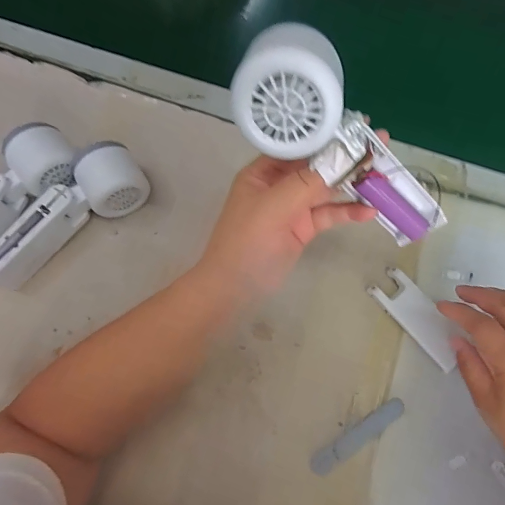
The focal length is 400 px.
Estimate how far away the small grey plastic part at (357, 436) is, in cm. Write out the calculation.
Edge pixels: (311, 470), (403, 403)
Actual span ≈ 10.0 cm
Span in the image = sqrt((403 - 311)^2 + (470 - 403)^2) = 114 px
Distance = focal length * actual span / span in the image = 400 * 10.0 / 114 = 35.1 cm
